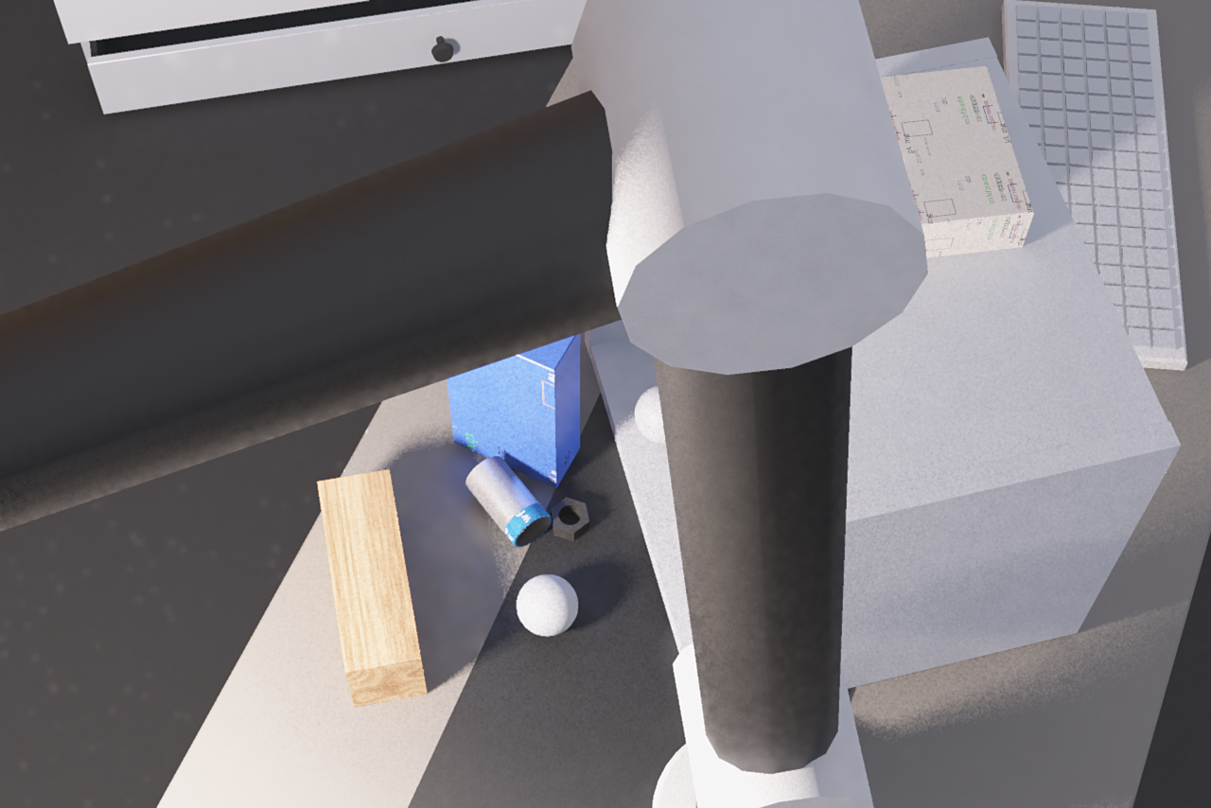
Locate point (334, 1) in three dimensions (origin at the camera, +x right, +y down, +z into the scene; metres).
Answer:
(-0.308, -0.457, 2.171)

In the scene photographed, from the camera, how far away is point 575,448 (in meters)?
1.41

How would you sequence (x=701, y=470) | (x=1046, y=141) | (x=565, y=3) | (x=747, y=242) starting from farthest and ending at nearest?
(x=565, y=3), (x=1046, y=141), (x=701, y=470), (x=747, y=242)

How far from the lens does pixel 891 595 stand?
47.35 inches

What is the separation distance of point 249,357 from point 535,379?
0.64m

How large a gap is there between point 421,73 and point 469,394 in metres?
1.15

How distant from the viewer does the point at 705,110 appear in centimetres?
58.7

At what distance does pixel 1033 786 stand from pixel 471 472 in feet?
1.47

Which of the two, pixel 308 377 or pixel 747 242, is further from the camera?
pixel 308 377

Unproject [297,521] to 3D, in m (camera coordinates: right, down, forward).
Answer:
(-0.337, 0.129, 2.091)

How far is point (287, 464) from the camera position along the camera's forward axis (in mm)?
2128

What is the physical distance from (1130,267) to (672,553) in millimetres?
442

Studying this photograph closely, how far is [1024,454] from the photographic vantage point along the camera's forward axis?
3.657 ft

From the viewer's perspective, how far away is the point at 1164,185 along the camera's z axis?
1.54m

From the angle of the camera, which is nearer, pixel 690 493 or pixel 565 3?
pixel 690 493

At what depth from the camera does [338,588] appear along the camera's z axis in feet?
4.25

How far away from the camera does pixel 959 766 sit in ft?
4.27
